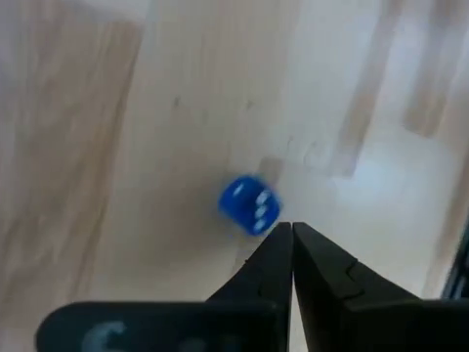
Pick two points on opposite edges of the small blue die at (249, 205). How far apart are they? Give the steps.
Real size ≈ 1.6 cm
Endpoints: (236, 222), (267, 184)
Size in the image = √((267 - 236)² + (222 - 184)²) = 49 px
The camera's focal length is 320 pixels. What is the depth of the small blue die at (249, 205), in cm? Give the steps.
Depth = focal length · real size / size in the image = 320 · 1.6 / 49 = 10.4 cm
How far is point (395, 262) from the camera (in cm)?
15.6
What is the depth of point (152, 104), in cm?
8.6
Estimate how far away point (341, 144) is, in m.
0.121
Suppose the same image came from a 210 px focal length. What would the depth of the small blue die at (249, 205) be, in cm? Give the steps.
Depth = focal length · real size / size in the image = 210 · 1.6 / 49 = 6.9 cm
